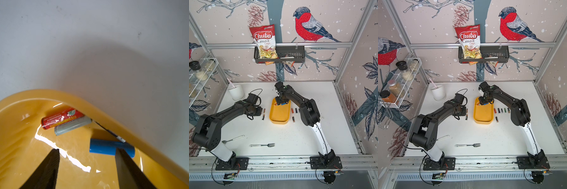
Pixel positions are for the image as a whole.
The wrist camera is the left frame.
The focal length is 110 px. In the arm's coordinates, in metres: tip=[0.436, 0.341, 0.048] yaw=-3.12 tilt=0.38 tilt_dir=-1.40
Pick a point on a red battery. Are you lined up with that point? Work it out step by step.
Red battery: pixel (61, 118)
Spot straight below the gripper: (88, 137)
Offset right in the image ≈ -0.028 m
Offset up in the image ≈ 0.024 m
Image right, in the arm's axes = (cos(yaw), sin(yaw)) = (cos(-3.12), sin(-3.12)) = (-1.000, -0.022)
Image up, in the arm's axes = (-sin(yaw), cos(yaw)) = (0.022, -1.000)
Move = offset right · image right + offset up · image up = -0.028 · (-1.000, -0.022) + 0.024 · (0.022, -1.000) = (0.029, -0.023) m
New position = tip + move = (0.436, 0.341) + (0.029, -0.023) = (0.465, 0.318) m
Distance to move = √(0.029² + (-0.023)²) = 0.037 m
Lined up (within 0.02 m)? 0.037 ≥ 0.02, so no
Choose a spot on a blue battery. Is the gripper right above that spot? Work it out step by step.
Blue battery: pixel (101, 146)
Spot straight below the gripper: (88, 137)
Offset right in the image ≈ 0.016 m
Offset up in the image ≈ -0.004 m
Image right, in the arm's axes = (cos(yaw), sin(yaw)) = (cos(-3.12), sin(-3.12)) = (-1.000, -0.022)
Image up, in the arm's axes = (-sin(yaw), cos(yaw)) = (0.022, -1.000)
Move = offset right · image right + offset up · image up = 0.016 · (-1.000, -0.022) + (-0.004) · (0.022, -1.000) = (-0.016, 0.004) m
New position = tip + move = (0.436, 0.341) + (-0.016, 0.004) = (0.420, 0.345) m
Distance to move = √((-0.016)² + 0.004²) = 0.016 m
Lined up (within 0.02 m)? 0.016 < 0.02, so yes
